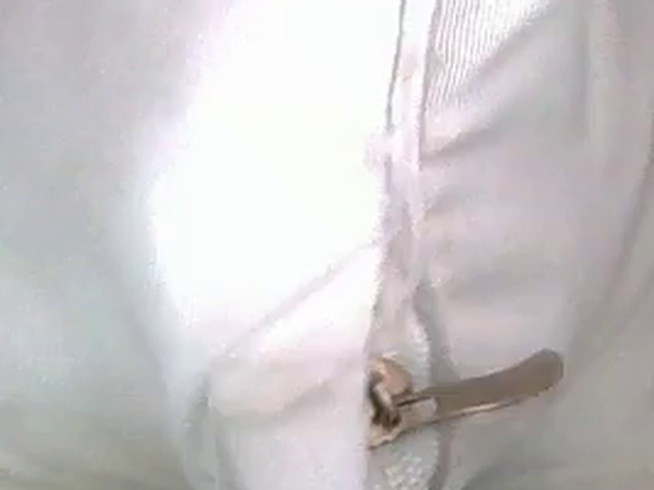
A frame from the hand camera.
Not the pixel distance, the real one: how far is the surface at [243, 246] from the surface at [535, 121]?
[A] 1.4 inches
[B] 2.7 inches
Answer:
[A]
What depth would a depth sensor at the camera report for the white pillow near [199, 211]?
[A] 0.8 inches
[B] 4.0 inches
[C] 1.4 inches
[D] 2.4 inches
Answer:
[B]
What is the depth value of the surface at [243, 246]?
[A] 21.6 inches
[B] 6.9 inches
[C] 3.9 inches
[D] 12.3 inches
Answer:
[C]
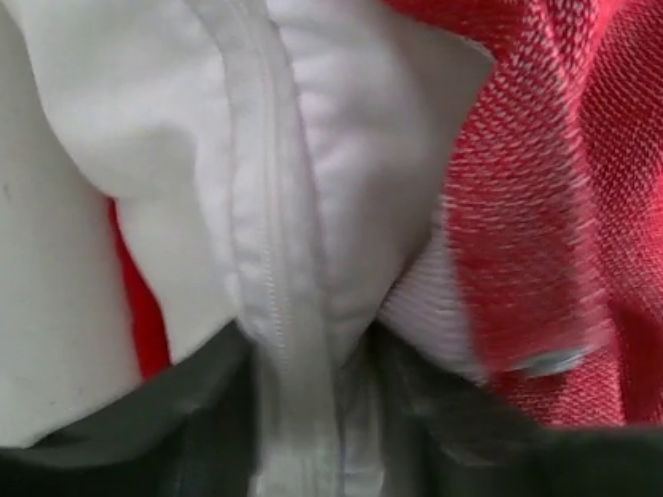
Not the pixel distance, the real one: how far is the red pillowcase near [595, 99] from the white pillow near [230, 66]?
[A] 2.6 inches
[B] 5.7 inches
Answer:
[A]
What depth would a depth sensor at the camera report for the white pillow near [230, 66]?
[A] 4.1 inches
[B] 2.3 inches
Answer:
[A]
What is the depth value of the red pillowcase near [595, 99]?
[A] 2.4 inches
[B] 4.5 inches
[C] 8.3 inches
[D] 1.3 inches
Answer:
[B]
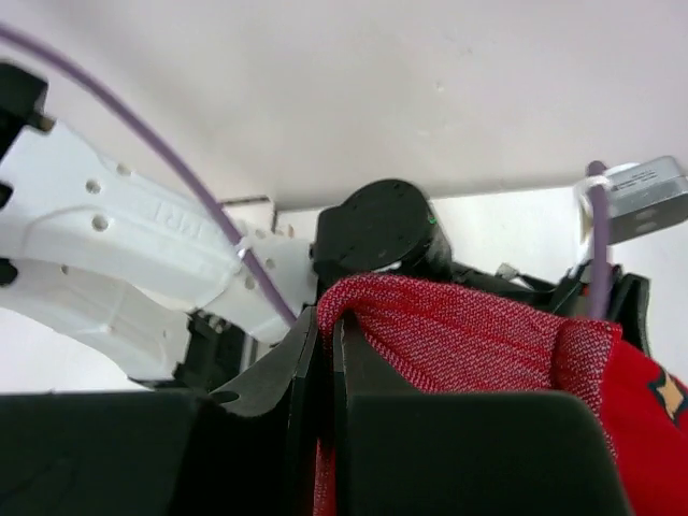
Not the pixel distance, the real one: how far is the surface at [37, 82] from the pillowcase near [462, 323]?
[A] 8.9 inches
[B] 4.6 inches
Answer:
[A]
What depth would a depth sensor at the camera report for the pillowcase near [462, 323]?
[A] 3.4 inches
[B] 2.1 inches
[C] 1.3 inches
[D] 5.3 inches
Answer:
[D]
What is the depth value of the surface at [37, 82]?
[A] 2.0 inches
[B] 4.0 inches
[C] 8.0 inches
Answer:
[C]
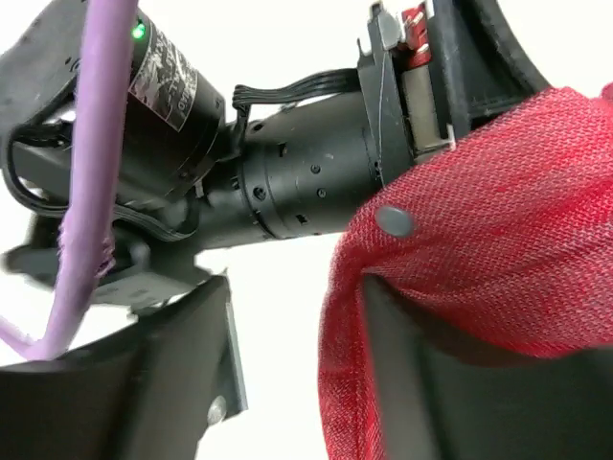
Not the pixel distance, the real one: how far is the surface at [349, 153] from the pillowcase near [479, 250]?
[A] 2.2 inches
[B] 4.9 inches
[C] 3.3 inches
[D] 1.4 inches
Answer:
[A]
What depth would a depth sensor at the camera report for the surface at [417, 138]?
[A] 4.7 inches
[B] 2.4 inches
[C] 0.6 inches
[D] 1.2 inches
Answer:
[A]
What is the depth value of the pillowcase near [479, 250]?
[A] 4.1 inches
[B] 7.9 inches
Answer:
[A]
